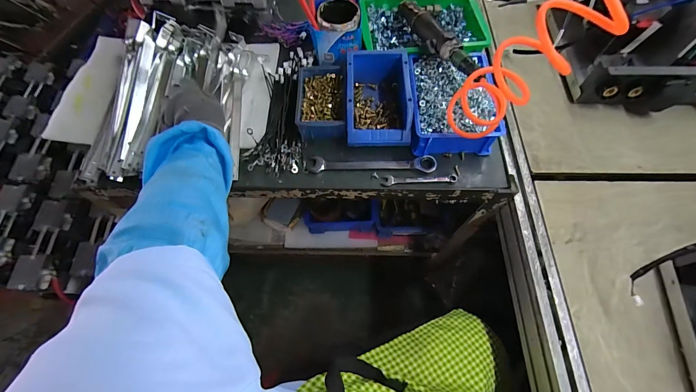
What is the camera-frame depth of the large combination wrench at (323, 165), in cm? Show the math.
Opposite edges: (306, 164), (437, 164)
Actual size parallel to the image plane ≈ 23.7 cm
Size in the image = 437 - 306 = 131 px
Focal length ≈ 310 px
Distance from the camera = focal length × actual size / size in the image = 310 × 23.7 / 131 = 56.1 cm
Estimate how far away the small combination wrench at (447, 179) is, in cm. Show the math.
Opposite edges: (382, 181), (457, 179)
Actual size parallel to the image plane ≈ 13.3 cm
Size in the image = √((457 - 382)² + (181 - 179)²) = 75 px
Distance from the camera = focal length × actual size / size in the image = 310 × 13.3 / 75 = 55.0 cm
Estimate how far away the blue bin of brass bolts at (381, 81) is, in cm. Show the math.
Opposite edges: (378, 51), (378, 146)
Actual size parallel to the image plane ≈ 18.0 cm
Size in the image = 146 - 51 = 95 px
Distance from the camera = focal length × actual size / size in the image = 310 × 18.0 / 95 = 58.7 cm
